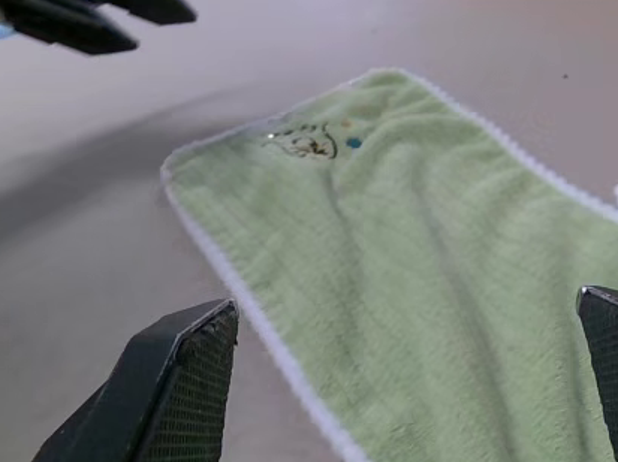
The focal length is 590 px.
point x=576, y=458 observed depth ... 7.3 inches
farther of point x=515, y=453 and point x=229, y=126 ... point x=229, y=126
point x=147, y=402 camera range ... 2.6 inches
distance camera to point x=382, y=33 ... 22.3 inches
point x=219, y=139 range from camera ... 16.7 inches
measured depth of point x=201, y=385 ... 3.2 inches
